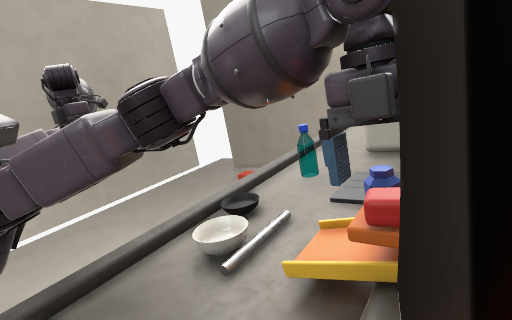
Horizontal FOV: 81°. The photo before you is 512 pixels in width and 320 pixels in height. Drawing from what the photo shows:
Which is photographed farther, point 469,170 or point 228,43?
point 228,43

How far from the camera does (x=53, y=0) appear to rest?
150.19 inches

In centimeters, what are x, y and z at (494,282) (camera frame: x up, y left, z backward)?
(-6.4, -12.4, -15.7)

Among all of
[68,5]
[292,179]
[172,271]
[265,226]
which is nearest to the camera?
[172,271]

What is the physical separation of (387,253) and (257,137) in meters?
4.303

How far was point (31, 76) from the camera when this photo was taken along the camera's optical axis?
11.870 ft

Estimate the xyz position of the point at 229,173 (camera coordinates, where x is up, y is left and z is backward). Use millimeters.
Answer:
(-215, 422, -4792)

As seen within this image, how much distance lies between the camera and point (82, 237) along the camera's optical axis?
329.5 centimetres

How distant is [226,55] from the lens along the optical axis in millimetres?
317

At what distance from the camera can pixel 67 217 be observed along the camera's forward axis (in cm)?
392.0

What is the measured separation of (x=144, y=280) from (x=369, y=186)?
0.417 metres

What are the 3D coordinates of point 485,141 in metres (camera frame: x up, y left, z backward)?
(0.009, -0.106, -0.139)

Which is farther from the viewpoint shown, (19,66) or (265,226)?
(19,66)

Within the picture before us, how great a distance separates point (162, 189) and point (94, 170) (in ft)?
14.072

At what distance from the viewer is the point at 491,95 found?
135mm

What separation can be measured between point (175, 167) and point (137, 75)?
163.8 centimetres

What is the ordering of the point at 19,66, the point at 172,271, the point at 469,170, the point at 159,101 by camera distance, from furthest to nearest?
1. the point at 19,66
2. the point at 172,271
3. the point at 159,101
4. the point at 469,170

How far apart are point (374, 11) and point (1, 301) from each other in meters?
3.166

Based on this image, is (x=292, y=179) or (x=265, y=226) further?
(x=292, y=179)

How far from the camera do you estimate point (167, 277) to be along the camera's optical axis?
0.533 metres

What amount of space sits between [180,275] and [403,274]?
0.568m

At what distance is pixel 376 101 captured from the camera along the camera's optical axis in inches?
9.69

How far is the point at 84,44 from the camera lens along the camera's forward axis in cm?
411.2
